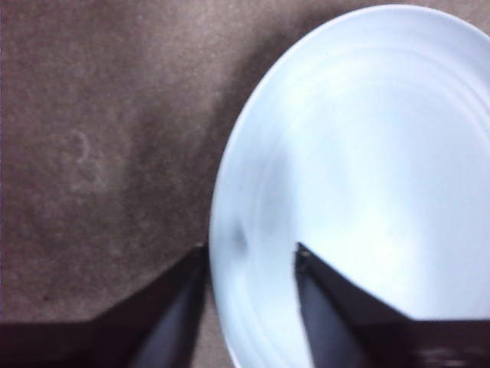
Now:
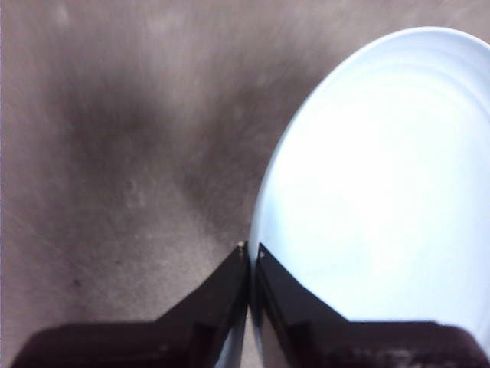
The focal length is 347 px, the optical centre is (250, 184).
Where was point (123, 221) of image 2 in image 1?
[61, 217]
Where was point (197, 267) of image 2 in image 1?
hidden
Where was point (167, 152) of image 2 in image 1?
[155, 84]
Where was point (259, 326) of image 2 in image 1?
on the gripper
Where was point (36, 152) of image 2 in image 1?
out of view
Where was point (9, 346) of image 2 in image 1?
out of view
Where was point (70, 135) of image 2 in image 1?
out of view
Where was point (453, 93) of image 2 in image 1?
out of view
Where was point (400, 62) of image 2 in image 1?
out of view
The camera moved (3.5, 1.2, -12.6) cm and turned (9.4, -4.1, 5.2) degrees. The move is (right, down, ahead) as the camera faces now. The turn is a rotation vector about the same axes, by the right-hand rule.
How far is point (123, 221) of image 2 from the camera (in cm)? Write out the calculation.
Same point in image 1: (61, 217)
Lens distortion: small
With the camera's turn undone = (61, 217) rotated by (-9.4, 4.1, -5.2) degrees = (93, 290)
Parallax in y = 290 - 221 = 69 px
Pixels from centre = 290 - 184 = 106 px
Depth = (focal length × move down - pixels from centre × move ahead) / parallax = (347 × 1.2 - 106 × (-12.6)) / 69 = (416.4 - (-1335.6)) / 69 = 1752 / 69 = 25.4 cm
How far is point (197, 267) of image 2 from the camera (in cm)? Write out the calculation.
Same point in image 1: hidden, so can't triangulate
Depth ≈ 25.9 cm
